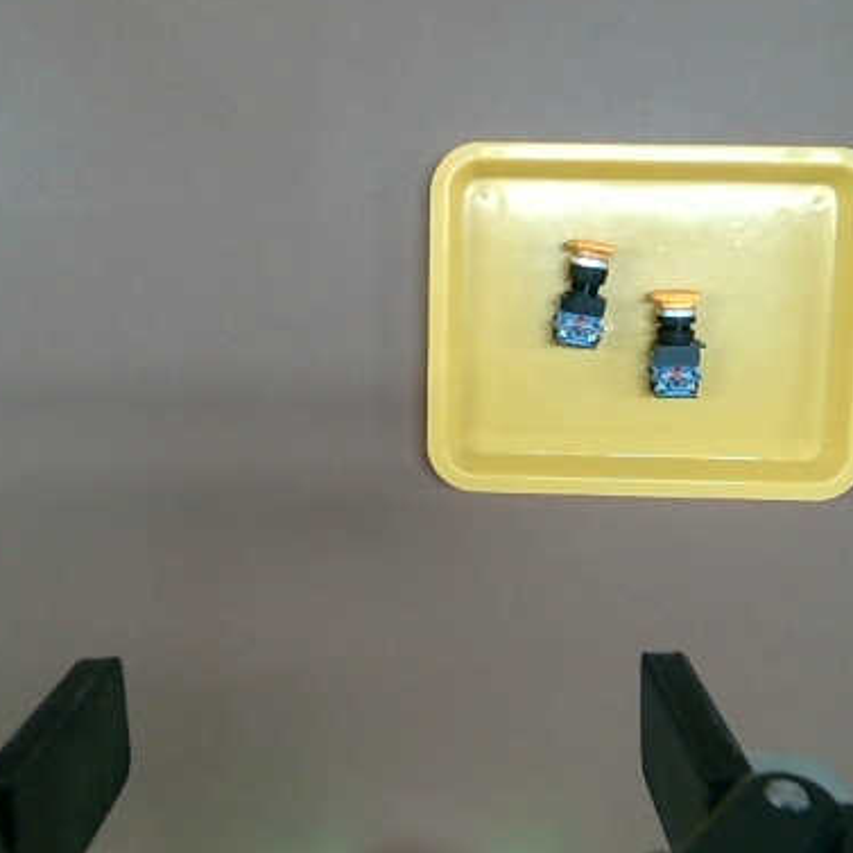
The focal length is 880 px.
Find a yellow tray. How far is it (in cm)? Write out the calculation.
Location: (765, 229)
Edge pixels: (654, 494), (659, 146)
Apparent span = sqrt((659 - 654)**2 + (494 - 146)**2) = 348 px
Physical span ~ 26.2 cm
Depth = focal length * physical span / apparent span = 880 * 26.2 / 348 = 66.3 cm
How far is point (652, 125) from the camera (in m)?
0.66
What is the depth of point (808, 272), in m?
0.67
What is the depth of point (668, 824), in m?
0.13
